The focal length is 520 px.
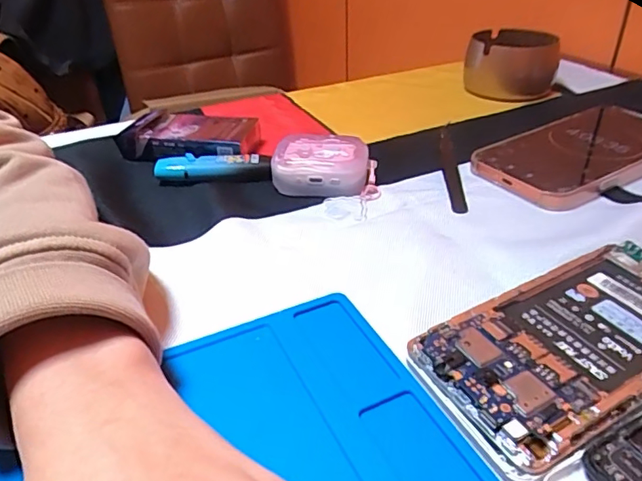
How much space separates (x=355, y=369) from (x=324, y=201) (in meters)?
0.153

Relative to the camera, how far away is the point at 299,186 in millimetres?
355

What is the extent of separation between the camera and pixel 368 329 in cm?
24.1

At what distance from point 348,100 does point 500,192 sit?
9.06 inches

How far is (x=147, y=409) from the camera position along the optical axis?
16.9 centimetres

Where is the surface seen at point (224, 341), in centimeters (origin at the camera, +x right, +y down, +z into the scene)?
(-4.4, 4.6, 24.0)

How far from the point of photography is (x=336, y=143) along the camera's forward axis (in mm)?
360

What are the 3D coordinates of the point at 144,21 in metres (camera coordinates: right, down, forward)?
(-0.387, -0.480, 1.144)

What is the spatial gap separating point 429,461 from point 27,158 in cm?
24.3

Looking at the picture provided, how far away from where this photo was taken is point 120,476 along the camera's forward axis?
0.466 ft

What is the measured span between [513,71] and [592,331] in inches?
13.66

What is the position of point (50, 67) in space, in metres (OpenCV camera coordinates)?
(-0.603, -0.386, 1.167)

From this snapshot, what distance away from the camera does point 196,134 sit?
0.415m

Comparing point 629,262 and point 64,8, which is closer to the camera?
point 629,262

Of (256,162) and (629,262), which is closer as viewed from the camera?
(629,262)

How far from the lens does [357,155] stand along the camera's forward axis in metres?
0.351

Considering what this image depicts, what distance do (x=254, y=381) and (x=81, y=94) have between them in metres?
1.132

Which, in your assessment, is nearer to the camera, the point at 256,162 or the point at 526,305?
the point at 526,305

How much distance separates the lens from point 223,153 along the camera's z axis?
1.289ft

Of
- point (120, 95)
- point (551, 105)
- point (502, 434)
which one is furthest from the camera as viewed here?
point (120, 95)

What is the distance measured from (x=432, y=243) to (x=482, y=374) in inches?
4.56

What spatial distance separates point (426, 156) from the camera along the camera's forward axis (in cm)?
39.0

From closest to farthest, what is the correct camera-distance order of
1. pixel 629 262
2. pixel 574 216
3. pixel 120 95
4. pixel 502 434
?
pixel 502 434, pixel 629 262, pixel 574 216, pixel 120 95
